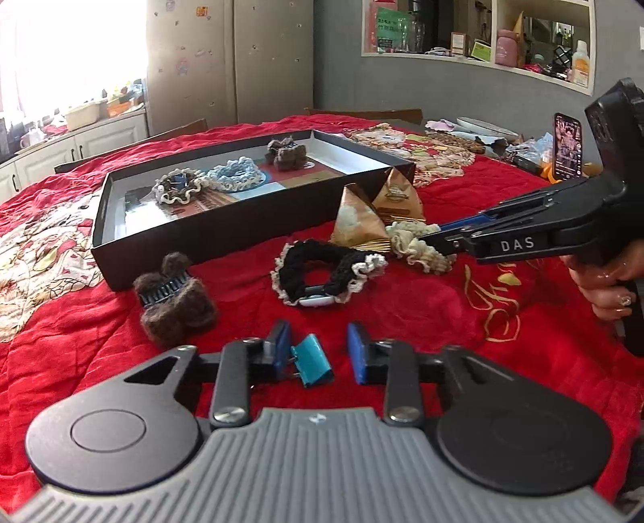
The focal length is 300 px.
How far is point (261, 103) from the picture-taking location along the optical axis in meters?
1.418

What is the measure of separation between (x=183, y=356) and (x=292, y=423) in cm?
4.7

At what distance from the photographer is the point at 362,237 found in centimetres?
21.7

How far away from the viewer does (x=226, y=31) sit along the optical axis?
1110mm

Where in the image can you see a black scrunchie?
[322, 269]

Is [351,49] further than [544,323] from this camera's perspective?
Yes

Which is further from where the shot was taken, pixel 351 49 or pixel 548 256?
pixel 351 49

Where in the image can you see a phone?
(567, 149)

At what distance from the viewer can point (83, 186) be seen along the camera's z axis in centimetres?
38.3

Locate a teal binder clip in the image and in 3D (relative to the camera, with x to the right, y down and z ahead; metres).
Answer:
(312,364), at (-0.003, 0.048, 0.127)

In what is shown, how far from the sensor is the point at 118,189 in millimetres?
317

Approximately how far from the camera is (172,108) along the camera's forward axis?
1183 millimetres

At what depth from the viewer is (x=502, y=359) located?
14.5cm

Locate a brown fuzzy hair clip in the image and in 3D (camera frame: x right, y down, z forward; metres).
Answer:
(173, 301), at (-0.081, 0.026, 0.152)

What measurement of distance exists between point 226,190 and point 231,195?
1.0 cm

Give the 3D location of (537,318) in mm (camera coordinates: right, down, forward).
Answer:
(155, 45, 168)

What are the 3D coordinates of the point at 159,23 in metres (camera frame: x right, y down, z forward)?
(-0.729, -1.060, 0.906)

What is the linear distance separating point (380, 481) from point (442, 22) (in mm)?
3418

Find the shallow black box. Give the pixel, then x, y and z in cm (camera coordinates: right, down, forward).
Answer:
(241, 225), at (-6.0, -2.4, 22.6)

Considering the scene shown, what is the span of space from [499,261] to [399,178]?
139mm

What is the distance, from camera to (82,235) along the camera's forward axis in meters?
0.257

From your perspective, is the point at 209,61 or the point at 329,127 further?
the point at 209,61
